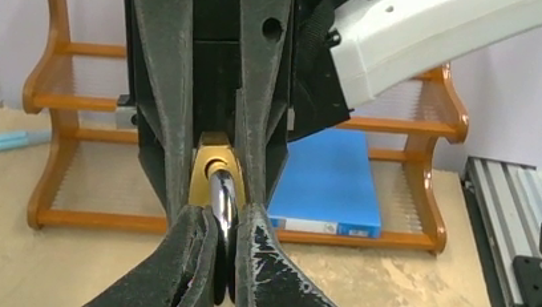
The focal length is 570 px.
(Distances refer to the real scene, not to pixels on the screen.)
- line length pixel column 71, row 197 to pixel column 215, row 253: 25.9 inches.
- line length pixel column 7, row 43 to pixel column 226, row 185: 31.5 inches.
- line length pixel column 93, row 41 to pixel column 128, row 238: 10.9 inches.
